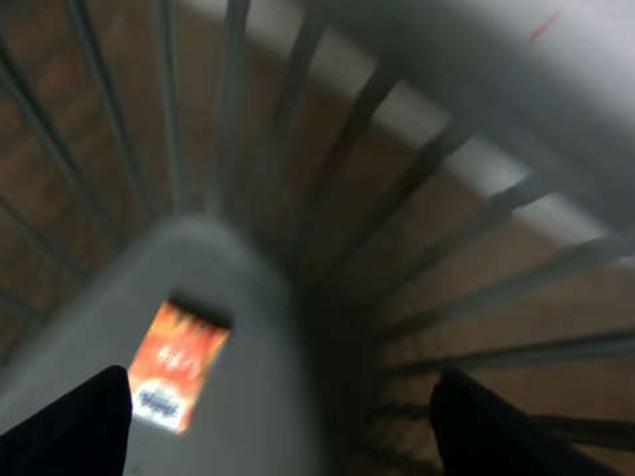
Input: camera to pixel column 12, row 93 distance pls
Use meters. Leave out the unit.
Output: 0.160
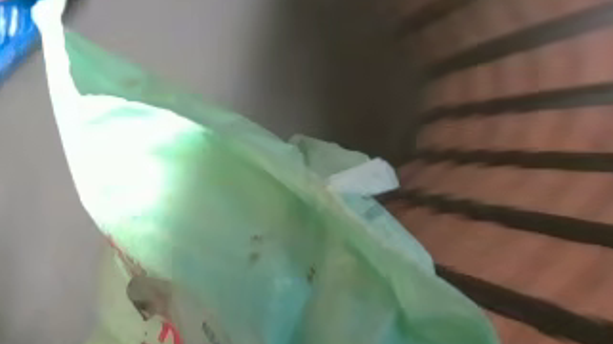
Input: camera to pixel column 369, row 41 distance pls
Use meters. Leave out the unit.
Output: 0.373
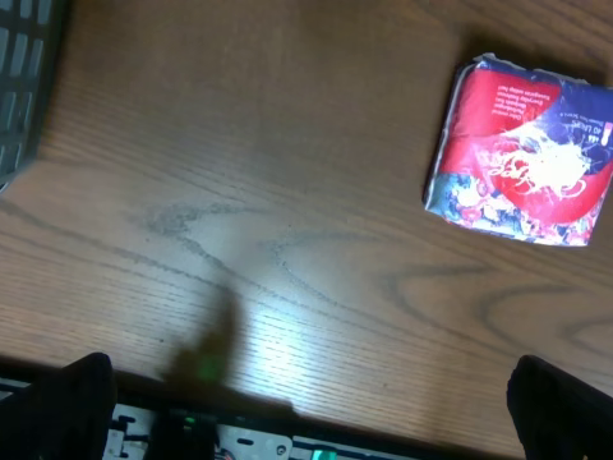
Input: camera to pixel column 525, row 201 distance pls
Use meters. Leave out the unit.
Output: 0.314
